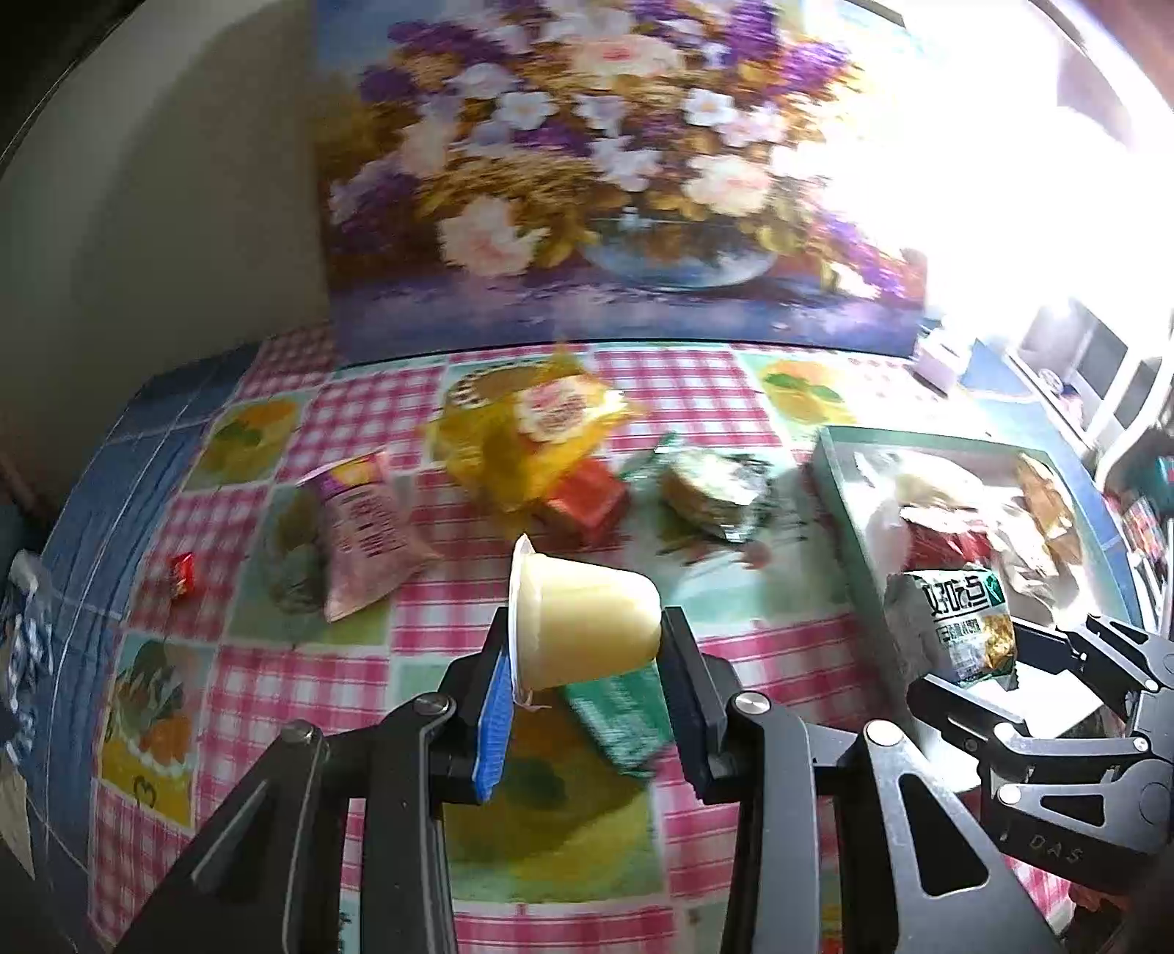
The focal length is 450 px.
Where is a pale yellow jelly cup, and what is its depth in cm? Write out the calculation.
Location: (580, 621)
Edges: (509, 618), (660, 618)
Apparent size = 660 - 509 = 151 px
Real size ≈ 3.7 cm
Depth = focal length · real size / apparent size = 450 · 3.7 / 151 = 11.0 cm
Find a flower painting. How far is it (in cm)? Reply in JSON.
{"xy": [536, 153], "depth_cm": 27.7}
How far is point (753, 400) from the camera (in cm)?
32.7
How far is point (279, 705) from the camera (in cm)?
18.1
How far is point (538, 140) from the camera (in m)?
0.270
